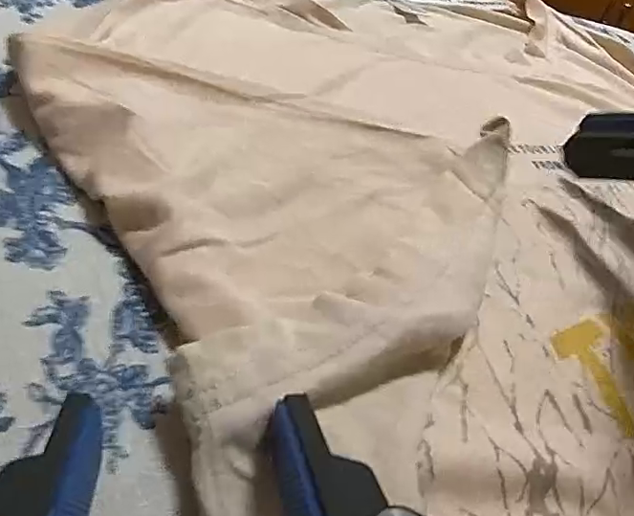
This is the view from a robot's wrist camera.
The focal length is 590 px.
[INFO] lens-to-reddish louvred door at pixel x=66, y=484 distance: reddish louvred door not found
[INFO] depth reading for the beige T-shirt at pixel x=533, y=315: 19.7cm
